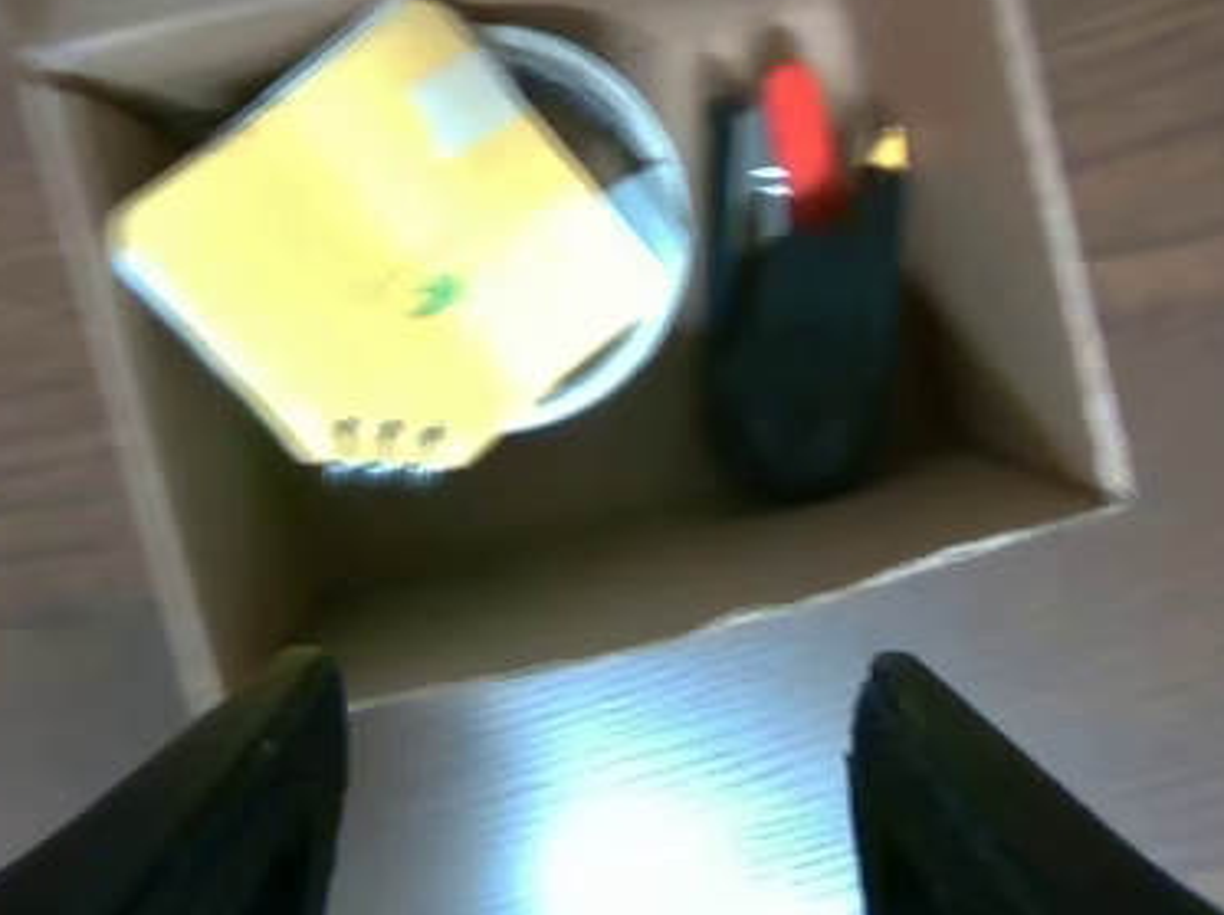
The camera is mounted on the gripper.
- Turning the photo upside down by flipping it top to bottom, on which side would the yellow notepad appear, right or left?
= left
- If this photo were cropped to just its left half, would most of the yellow notepad survive the crop?
= yes
